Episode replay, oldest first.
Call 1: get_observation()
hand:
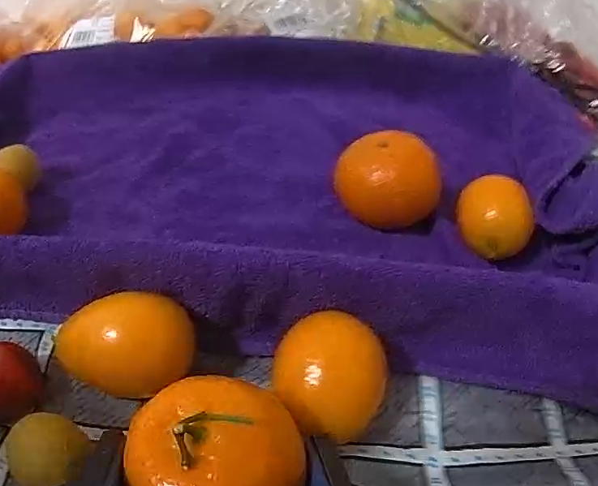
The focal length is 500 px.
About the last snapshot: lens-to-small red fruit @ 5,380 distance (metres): 0.124
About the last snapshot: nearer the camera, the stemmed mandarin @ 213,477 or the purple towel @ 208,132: stemmed mandarin
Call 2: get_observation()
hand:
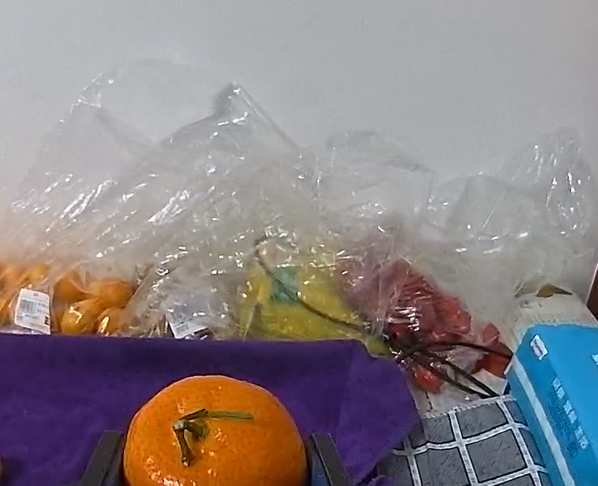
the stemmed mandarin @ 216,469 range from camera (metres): 0.089
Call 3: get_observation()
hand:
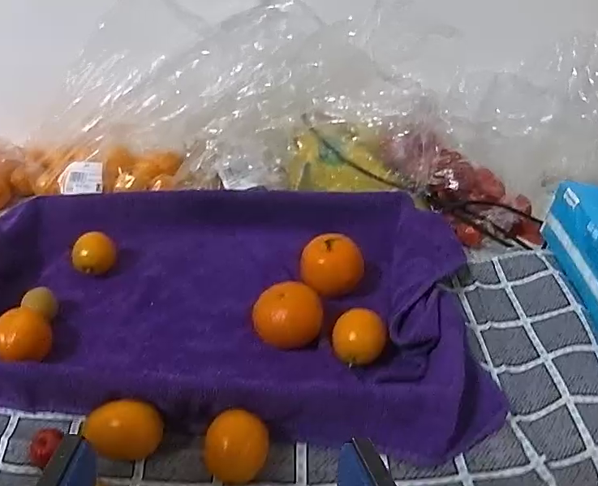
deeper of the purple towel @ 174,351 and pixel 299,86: pixel 299,86
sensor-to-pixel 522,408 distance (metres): 0.268
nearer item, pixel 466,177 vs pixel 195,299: pixel 195,299
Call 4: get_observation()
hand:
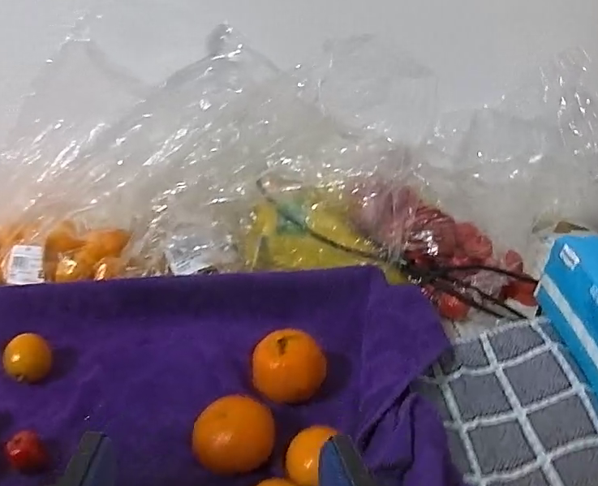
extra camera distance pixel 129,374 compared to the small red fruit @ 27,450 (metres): 0.078
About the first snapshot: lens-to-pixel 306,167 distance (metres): 0.233
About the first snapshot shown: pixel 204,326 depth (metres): 0.146
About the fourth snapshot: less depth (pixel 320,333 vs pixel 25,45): pixel 320,333
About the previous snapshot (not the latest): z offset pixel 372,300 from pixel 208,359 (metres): 0.049
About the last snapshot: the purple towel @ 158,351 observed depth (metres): 0.326
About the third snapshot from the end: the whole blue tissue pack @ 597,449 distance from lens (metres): 0.248
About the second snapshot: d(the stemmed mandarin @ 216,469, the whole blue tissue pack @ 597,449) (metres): 0.268
